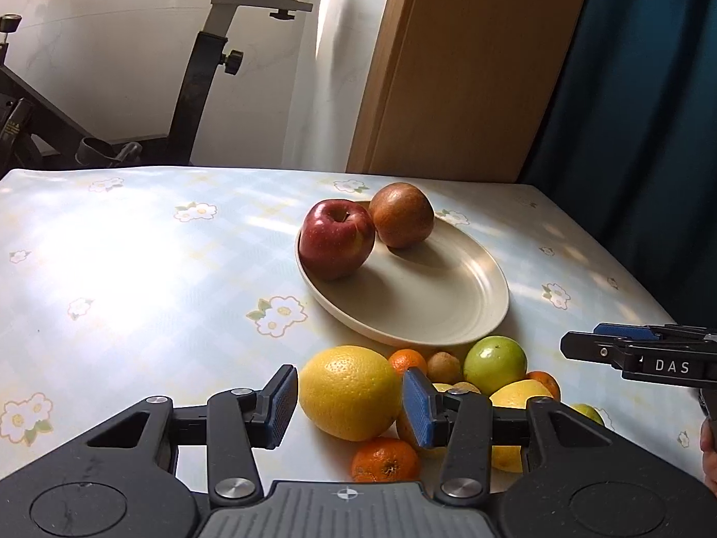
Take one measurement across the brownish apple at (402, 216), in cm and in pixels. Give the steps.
Real size ~ 6.5 cm
Edge pixels: (390, 184), (414, 245)
Apparent size = sqrt((414 - 390)**2 + (245 - 184)**2) = 66 px
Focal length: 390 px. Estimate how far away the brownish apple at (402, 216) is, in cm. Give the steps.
Depth = focal length * real size / apparent size = 390 * 6.5 / 66 = 38.4 cm
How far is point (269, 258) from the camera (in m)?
0.374
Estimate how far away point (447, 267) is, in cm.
39.9
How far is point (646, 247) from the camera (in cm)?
52.1
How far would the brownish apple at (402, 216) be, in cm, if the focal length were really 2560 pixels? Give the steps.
Depth = focal length * real size / apparent size = 2560 * 6.5 / 66 = 252.1 cm
